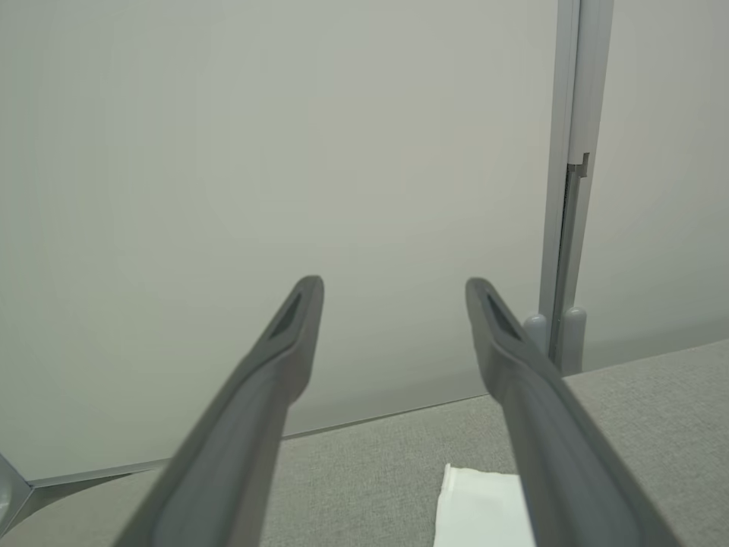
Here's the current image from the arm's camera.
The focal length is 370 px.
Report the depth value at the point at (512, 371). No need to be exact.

Approx. 7 cm.

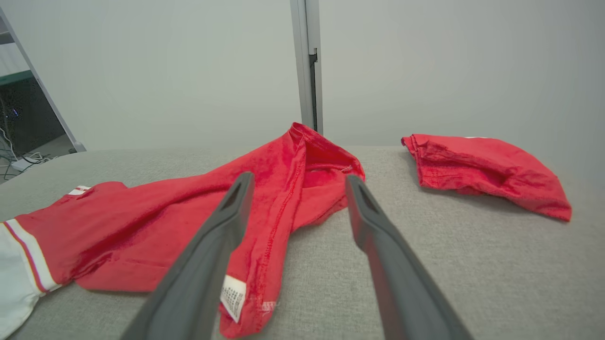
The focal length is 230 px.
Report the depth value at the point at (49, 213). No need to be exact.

Approx. 28 cm.

